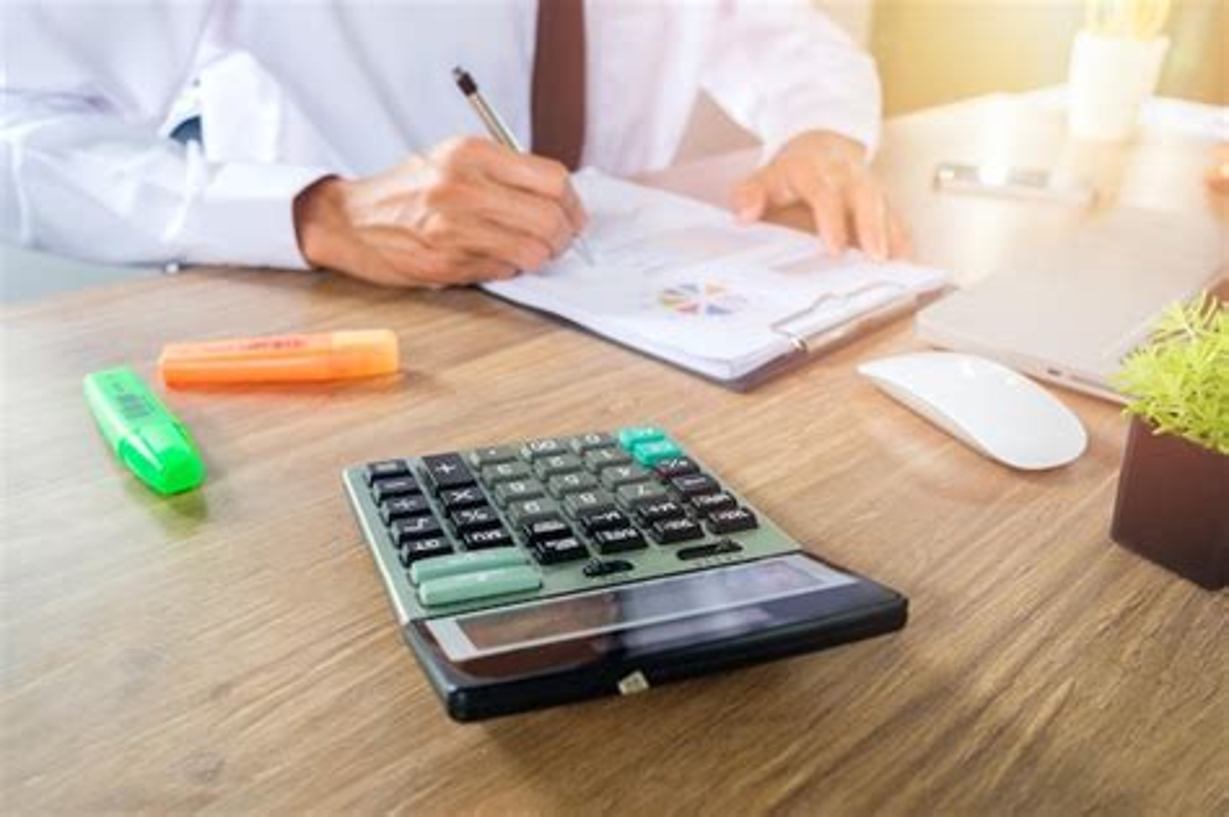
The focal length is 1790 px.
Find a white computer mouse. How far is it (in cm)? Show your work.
Pixel: (983, 408)
Edges: (864, 364), (1085, 447)
Size in the image = √((1085 - 864)² + (447 - 364)²) = 236 px
Actual size ≈ 9.5 cm
Distance = focal length · actual size / size in the image = 1790 · 9.5 / 236 = 72.1 cm
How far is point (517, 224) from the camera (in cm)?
88.1
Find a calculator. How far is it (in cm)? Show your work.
Pixel: (592, 571)
Edges: (369, 545), (903, 603)
Size in the image = √((903 - 369)² + (603 - 545)²) = 537 px
Actual size ≈ 17.7 cm
Distance = focal length · actual size / size in the image = 1790 · 17.7 / 537 = 59.0 cm
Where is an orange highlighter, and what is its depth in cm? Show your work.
Pixel: (281, 359)
Edges: (159, 367), (397, 354)
Size in the image = √((397 - 159)² + (367 - 354)²) = 238 px
Actual size ≈ 10.1 cm
Distance = focal length · actual size / size in the image = 1790 · 10.1 / 238 = 76.0 cm
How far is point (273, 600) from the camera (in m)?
0.605
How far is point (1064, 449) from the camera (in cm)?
70.1
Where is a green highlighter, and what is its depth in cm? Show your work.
Pixel: (143, 431)
Edges: (94, 374), (190, 488)
Size in the image = √((190 - 94)² + (488 - 374)²) = 149 px
Actual size ≈ 5.7 cm
Distance = focal length · actual size / size in the image = 1790 · 5.7 / 149 = 68.5 cm
